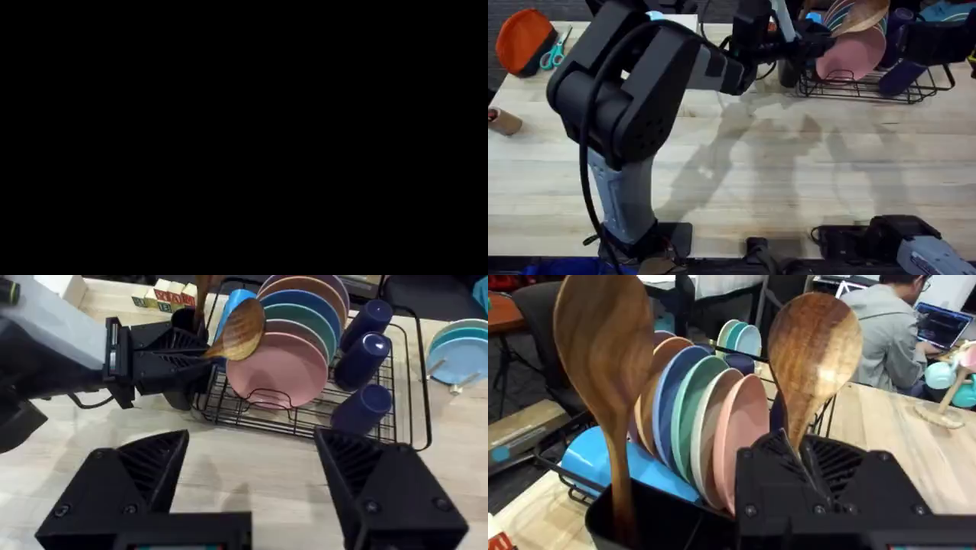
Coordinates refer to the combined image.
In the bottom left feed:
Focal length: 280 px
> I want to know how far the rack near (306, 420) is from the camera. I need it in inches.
21.6
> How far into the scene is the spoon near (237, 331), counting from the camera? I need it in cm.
33.0
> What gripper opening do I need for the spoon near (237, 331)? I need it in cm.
7.3
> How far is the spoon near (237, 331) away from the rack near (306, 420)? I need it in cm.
27.8
